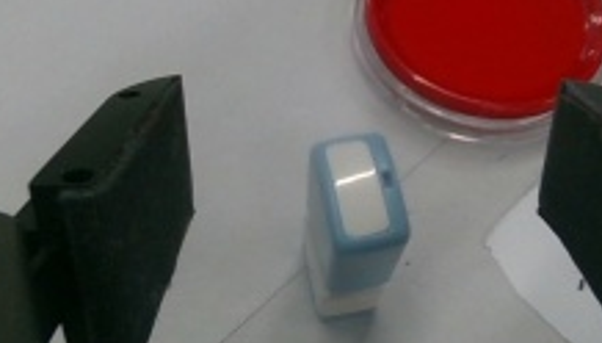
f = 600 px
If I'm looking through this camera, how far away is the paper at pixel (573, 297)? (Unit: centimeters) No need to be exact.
16 centimeters
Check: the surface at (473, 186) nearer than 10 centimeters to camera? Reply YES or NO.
NO
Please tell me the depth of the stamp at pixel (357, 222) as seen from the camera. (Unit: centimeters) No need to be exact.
10 centimeters
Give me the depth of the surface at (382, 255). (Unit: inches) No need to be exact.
4 inches
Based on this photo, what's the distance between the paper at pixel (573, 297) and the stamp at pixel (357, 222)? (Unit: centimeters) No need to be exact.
8 centimeters
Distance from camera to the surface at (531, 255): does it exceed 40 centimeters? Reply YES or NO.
NO
